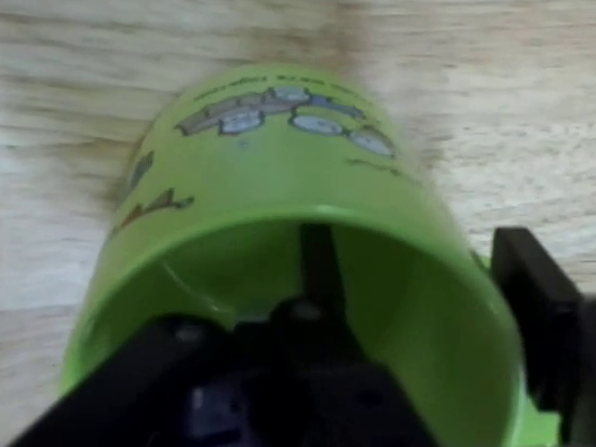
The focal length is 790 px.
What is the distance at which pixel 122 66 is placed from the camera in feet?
0.695

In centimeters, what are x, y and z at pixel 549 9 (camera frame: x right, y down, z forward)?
(7.7, -6.6, 24.4)

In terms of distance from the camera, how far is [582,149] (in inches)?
10.64

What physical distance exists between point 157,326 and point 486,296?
0.211ft

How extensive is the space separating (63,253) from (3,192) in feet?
0.082

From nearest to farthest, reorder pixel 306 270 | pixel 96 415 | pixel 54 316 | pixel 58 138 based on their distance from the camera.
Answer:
pixel 96 415
pixel 306 270
pixel 58 138
pixel 54 316

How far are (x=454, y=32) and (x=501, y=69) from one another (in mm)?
22

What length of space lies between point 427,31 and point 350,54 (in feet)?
0.081

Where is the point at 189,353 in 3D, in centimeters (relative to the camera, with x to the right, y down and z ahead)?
(-1.6, 1.9, 11.4)

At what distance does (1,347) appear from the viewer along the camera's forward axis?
0.777 feet

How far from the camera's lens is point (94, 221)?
229mm

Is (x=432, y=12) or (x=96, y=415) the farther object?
(x=432, y=12)

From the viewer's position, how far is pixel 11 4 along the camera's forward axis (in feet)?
0.646

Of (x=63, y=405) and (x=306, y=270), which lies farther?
(x=306, y=270)

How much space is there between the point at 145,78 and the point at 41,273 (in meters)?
0.066

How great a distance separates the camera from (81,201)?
0.737 ft

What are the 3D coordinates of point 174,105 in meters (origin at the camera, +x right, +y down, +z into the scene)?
(-0.034, -0.033, 0.215)

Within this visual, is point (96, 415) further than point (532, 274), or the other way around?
point (532, 274)

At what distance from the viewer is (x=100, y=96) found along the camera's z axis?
0.214 metres

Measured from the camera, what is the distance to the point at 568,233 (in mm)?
284

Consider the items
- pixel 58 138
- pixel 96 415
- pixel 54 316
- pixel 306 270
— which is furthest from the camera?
pixel 54 316

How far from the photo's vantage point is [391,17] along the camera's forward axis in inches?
9.03

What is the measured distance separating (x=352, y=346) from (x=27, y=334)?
0.492 ft
